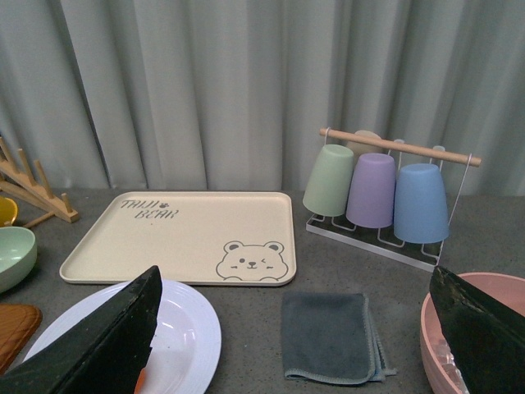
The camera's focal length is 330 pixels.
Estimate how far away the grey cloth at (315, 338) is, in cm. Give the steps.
Actual span ≈ 12.1 cm
Endpoints: (281, 338), (378, 338)
Apparent span = 378 - 281 = 97 px
Distance = focal length · actual span / apparent span = 330 · 12.1 / 97 = 41.2 cm
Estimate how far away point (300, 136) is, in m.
0.713
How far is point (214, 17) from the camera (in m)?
0.577
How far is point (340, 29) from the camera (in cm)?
59.3
